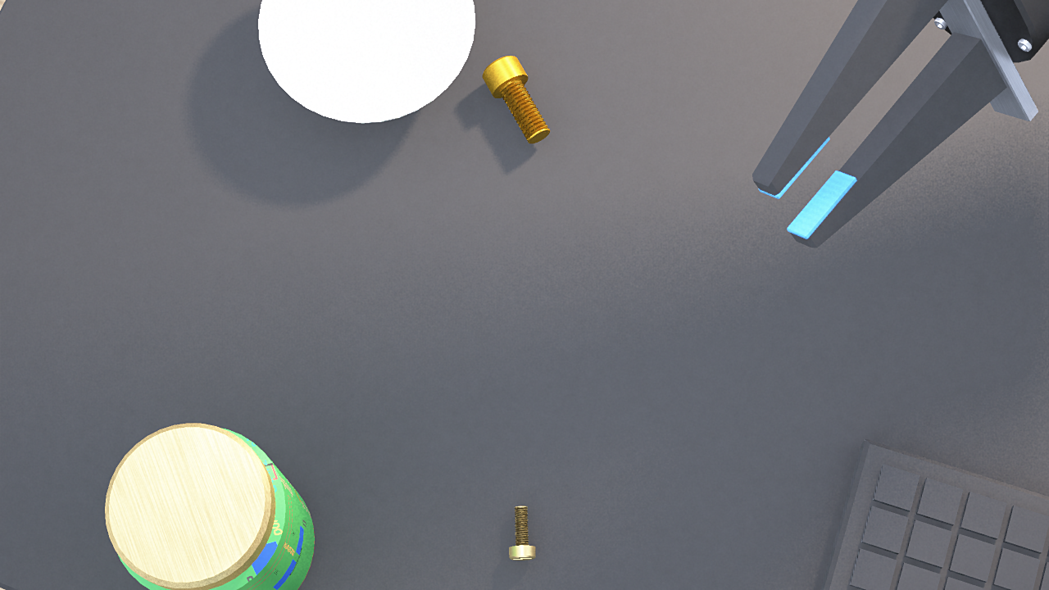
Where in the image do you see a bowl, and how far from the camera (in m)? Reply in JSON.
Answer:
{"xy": [365, 53], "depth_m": 0.794}

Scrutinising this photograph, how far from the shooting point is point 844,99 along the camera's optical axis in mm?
570

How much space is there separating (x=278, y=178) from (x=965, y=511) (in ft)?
1.120

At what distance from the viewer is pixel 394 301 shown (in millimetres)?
764

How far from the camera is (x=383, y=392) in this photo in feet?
2.467

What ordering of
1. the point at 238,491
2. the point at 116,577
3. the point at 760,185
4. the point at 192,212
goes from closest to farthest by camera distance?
1. the point at 760,185
2. the point at 238,491
3. the point at 116,577
4. the point at 192,212

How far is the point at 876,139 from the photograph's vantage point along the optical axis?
0.594 m

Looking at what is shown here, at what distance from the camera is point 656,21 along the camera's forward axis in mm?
801

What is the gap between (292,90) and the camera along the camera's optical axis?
76.1 cm

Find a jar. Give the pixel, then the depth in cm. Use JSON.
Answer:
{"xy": [207, 514], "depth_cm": 62.7}

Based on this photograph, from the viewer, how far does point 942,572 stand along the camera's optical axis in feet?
2.337

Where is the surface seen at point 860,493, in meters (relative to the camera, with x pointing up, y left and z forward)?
(-0.085, -0.144, 0.722)

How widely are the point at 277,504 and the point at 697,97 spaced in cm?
28.5

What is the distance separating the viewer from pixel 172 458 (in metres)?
0.633

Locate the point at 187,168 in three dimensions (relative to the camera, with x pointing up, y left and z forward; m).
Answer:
(0.059, 0.157, 0.784)

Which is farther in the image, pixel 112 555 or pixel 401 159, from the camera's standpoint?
pixel 401 159

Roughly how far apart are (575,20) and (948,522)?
28.8 cm

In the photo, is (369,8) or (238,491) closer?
(238,491)

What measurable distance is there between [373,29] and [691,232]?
0.587 ft
